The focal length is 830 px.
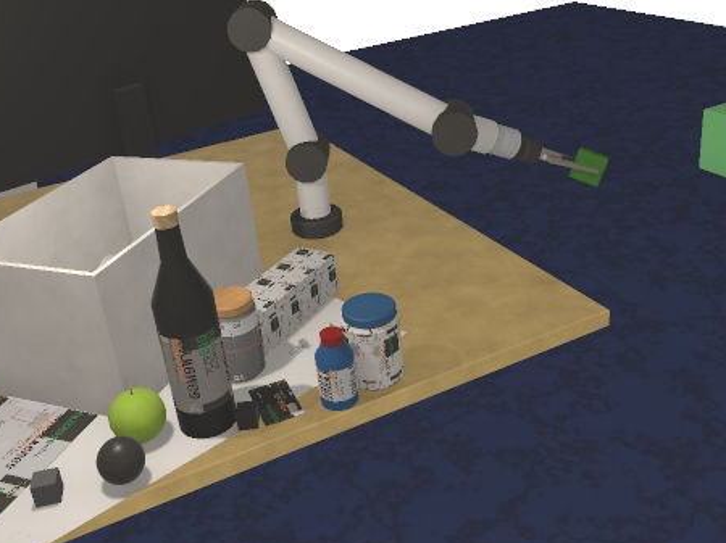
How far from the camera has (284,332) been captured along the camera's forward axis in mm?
1246

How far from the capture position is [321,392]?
1083mm

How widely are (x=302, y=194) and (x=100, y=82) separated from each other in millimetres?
443

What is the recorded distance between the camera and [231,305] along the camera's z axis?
1107 millimetres

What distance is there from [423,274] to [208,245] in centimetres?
36.6

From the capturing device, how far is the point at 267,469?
6.857 ft

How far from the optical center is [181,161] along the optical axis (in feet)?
4.400

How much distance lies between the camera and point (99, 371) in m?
1.081

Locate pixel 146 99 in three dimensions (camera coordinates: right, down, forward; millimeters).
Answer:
(-423, -336, 1590)

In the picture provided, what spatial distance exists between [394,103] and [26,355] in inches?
27.14

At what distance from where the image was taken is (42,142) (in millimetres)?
1518

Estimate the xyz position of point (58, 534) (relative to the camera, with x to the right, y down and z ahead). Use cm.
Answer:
(-34.0, 29.3, 93.4)

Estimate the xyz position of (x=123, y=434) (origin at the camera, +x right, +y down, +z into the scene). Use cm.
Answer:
(-29.7, 20.1, 102.9)

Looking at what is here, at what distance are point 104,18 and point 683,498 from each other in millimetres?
1582

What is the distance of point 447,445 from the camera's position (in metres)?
2.109

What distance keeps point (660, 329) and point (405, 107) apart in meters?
1.436

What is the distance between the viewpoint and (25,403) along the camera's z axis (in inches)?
45.75

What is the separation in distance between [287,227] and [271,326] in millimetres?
422
